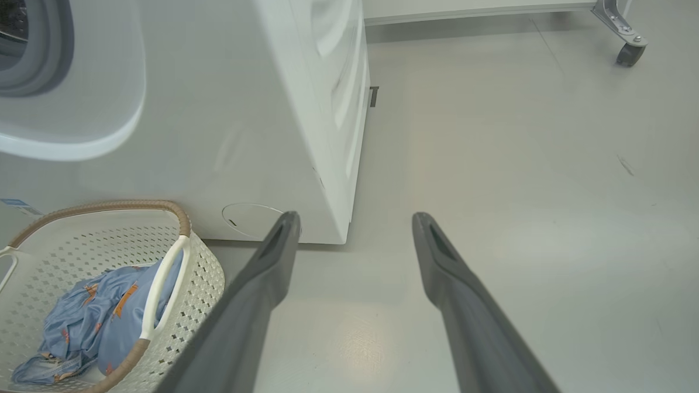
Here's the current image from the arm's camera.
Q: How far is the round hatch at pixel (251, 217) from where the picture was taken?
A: Close to 38.4 cm.
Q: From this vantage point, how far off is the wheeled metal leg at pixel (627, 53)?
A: It's about 63.5 cm away.
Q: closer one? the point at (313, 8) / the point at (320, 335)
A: The closer one is the point at (313, 8).
